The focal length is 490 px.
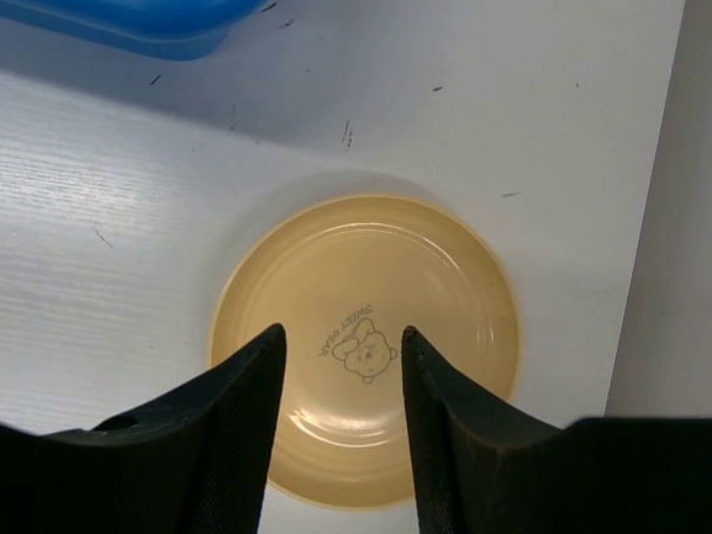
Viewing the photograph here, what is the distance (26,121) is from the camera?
0.269 metres

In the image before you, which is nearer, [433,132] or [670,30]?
[433,132]

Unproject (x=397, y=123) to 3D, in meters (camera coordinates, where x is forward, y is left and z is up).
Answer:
(0.313, -0.027, 0.092)

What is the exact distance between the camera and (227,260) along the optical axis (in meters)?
0.298

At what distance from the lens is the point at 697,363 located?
330mm

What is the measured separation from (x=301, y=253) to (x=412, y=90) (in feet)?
0.418

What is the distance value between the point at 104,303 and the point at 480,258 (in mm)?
233

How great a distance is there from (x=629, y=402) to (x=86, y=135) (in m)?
0.413

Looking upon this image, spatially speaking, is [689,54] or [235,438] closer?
[235,438]

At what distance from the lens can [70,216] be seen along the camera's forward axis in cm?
27.8

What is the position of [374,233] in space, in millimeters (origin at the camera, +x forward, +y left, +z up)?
(308, -12, 21)

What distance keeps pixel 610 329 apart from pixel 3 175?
0.408 m

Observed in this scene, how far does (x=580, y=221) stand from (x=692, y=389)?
140mm

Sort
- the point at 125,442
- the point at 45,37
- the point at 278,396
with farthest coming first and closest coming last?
1. the point at 45,37
2. the point at 278,396
3. the point at 125,442

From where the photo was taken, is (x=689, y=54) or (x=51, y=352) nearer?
(x=51, y=352)

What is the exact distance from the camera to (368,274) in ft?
1.023

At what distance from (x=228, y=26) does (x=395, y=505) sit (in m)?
0.287

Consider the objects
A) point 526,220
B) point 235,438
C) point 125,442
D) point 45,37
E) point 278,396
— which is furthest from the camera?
point 526,220

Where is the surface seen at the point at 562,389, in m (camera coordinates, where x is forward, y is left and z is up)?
(0.353, -0.152, -0.090)

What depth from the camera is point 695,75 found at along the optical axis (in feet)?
1.154

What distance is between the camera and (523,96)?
12.97 inches

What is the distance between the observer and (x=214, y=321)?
286 millimetres

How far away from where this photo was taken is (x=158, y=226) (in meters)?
0.288
